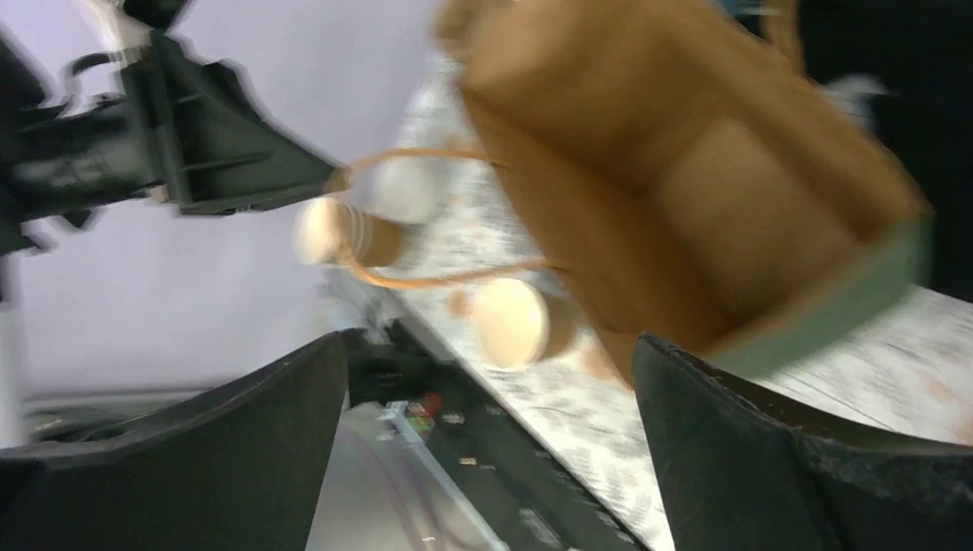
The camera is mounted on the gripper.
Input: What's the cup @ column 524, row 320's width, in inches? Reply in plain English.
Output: To grasp the cup @ column 524, row 320, the gripper must open about 4.2 inches.
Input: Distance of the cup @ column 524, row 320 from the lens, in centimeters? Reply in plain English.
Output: The estimated depth of the cup @ column 524, row 320 from the camera is 47.4 centimeters.
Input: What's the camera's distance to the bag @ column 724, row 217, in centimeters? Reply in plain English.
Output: The bag @ column 724, row 217 is at a depth of 42.1 centimeters.
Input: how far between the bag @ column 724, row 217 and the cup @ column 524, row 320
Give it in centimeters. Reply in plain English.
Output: From the bag @ column 724, row 217 to the cup @ column 524, row 320 it is 19.8 centimeters.
